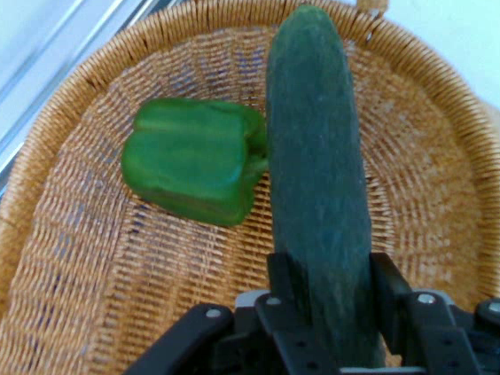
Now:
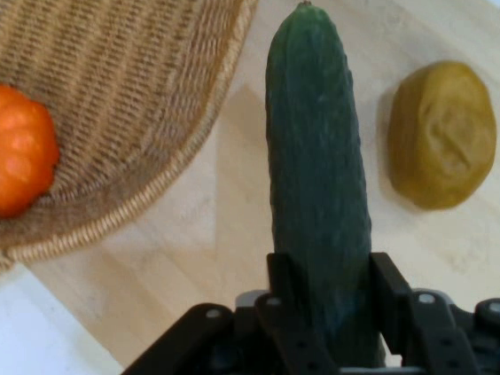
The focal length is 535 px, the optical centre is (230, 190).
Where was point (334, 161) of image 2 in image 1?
moved
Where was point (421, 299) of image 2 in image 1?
on the gripper
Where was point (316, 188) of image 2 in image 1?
moved
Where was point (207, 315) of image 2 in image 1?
on the gripper
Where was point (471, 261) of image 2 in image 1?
out of view
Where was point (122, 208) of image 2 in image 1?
out of view
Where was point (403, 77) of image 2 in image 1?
out of view
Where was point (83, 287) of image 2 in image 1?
out of view
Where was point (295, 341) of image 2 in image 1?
on the gripper
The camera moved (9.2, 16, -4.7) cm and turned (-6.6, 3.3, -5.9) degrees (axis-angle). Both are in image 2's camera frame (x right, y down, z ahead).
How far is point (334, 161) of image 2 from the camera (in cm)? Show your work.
In image 1: it moved, so can't triangulate
Depth ≈ 17.6 cm
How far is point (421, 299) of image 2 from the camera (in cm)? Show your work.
In image 1: it moves with the camera, so can't triangulate
Depth ≈ 13.4 cm
